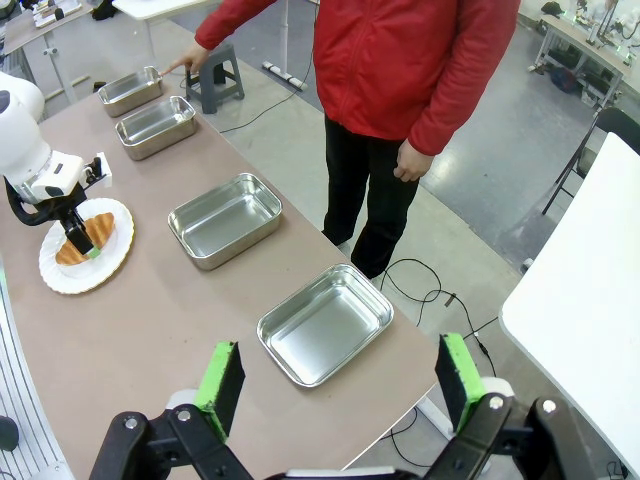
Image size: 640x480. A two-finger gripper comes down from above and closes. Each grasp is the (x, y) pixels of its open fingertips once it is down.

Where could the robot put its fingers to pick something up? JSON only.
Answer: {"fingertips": [[296, 286], [323, 308]]}

